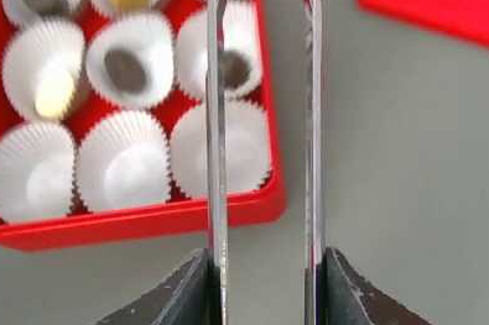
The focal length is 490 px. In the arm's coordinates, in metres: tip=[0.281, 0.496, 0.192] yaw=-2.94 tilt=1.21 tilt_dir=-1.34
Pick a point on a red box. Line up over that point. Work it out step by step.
Red box: pixel (119, 224)
Where the gripper would land: (293, 312)
Offset right in the image ≈ -0.102 m
Offset up in the image ≈ 0.048 m
Image right, in the arm's axes = (cos(yaw), sin(yaw)) = (cos(-2.94), sin(-2.94)) = (-0.980, -0.200)
Image up, in the arm's axes = (-sin(yaw), cos(yaw)) = (0.200, -0.980)
Move = offset right × image right + offset up × image up = -0.102 × (-0.980, -0.200) + 0.048 × (0.200, -0.980) = (0.110, -0.027) m
New position = tip + move = (0.281, 0.496) + (0.110, -0.027) = (0.391, 0.469) m
Length of the move = √(0.110² + (-0.027)²) = 0.113 m
Already lined up (within 0.02 m)? 0.113 ≥ 0.02, so no
